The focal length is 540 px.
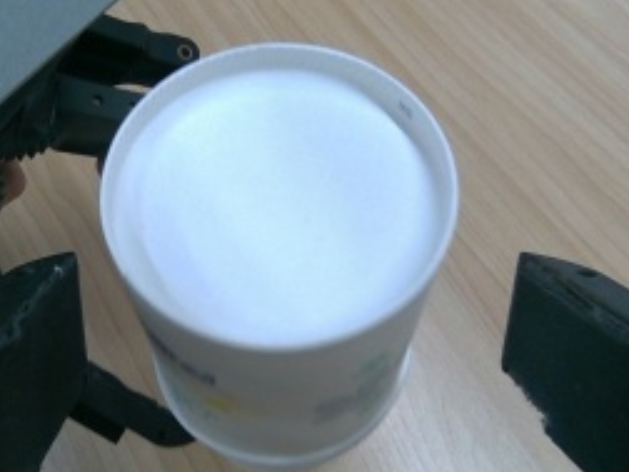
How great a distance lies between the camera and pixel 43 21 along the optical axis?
8.4 centimetres

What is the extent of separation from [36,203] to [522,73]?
289 mm

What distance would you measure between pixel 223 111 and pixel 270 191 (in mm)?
20

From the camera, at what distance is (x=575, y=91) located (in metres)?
0.330

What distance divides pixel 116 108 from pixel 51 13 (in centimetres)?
6.1

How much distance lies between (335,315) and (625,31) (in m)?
0.345

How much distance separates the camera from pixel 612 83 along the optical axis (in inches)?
13.12

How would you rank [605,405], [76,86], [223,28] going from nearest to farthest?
[605,405], [76,86], [223,28]

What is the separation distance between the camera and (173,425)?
0.152 metres

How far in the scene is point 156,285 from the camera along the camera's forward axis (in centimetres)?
8.8

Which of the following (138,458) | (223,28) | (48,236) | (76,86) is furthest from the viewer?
(223,28)

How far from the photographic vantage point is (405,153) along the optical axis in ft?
0.339

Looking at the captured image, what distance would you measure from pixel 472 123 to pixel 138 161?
0.256m

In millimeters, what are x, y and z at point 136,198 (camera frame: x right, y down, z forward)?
(-32, -7, 95)

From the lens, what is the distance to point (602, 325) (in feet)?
0.253

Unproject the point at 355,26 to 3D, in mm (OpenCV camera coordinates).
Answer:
(24, -131, 348)

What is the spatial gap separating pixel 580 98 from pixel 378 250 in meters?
0.282

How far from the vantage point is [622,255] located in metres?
0.287

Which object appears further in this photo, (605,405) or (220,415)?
(220,415)

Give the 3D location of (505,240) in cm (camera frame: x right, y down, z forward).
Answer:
(9.5, 0.3, 28.8)

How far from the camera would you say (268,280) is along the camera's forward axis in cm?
9.1

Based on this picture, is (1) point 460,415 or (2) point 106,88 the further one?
(1) point 460,415
